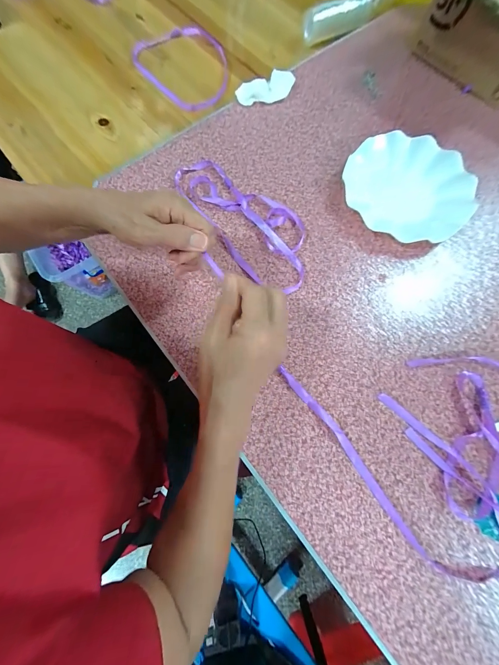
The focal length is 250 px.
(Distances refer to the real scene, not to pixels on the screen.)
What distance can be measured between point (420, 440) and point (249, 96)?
57.8cm

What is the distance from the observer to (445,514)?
27.3 cm

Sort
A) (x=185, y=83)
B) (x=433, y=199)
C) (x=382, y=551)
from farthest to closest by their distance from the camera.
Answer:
(x=185, y=83)
(x=433, y=199)
(x=382, y=551)

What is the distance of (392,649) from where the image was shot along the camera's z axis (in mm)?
241

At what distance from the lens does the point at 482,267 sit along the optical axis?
0.353 metres

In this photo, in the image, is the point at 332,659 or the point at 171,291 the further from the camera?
the point at 332,659

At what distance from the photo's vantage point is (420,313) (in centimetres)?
33.5

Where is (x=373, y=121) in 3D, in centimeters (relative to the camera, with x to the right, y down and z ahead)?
(20.7, -34.9, 42.1)

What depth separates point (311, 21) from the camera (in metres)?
0.478

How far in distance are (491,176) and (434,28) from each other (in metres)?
0.265

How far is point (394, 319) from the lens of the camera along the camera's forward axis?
1.091 ft

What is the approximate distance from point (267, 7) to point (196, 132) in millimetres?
407

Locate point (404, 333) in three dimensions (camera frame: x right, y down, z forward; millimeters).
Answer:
(202, 3, 327)

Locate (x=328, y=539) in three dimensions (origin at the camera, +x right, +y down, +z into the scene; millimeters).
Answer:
(85, 224, 266)

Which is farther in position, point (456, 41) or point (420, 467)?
point (456, 41)

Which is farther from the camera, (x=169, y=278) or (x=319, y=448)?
(x=169, y=278)

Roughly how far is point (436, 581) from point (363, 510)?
0.093 meters

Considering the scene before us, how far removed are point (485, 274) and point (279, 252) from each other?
11.35 inches

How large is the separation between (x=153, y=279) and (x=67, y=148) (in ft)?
1.078

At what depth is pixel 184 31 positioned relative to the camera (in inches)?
20.44

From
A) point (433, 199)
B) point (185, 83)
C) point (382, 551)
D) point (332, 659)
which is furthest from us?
point (332, 659)

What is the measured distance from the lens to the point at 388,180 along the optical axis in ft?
1.208

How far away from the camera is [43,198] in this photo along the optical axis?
0.867ft
